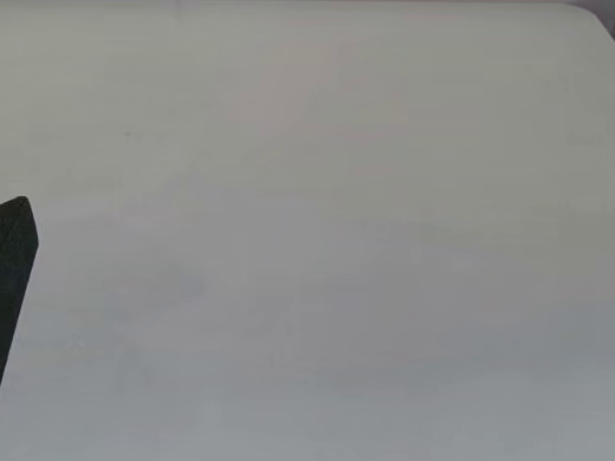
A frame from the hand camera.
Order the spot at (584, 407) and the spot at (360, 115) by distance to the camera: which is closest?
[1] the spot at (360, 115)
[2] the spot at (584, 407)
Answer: [2] the spot at (584, 407)
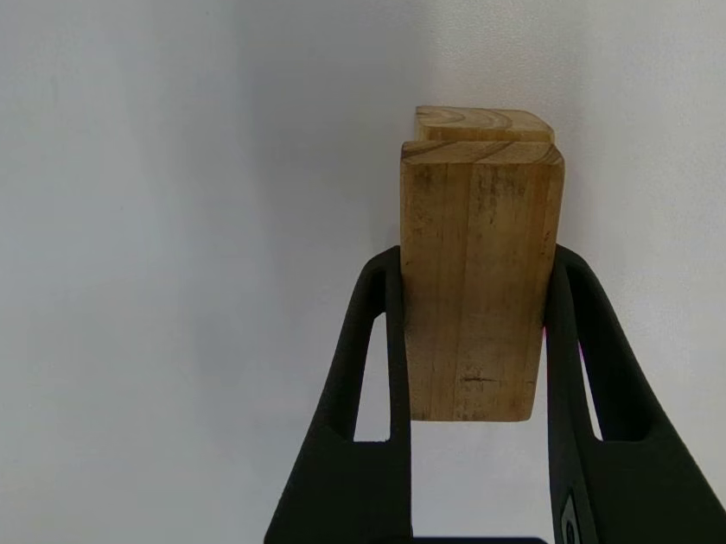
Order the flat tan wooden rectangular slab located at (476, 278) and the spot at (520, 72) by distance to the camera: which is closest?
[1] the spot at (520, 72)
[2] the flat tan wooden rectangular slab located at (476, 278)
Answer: [2] the flat tan wooden rectangular slab located at (476, 278)
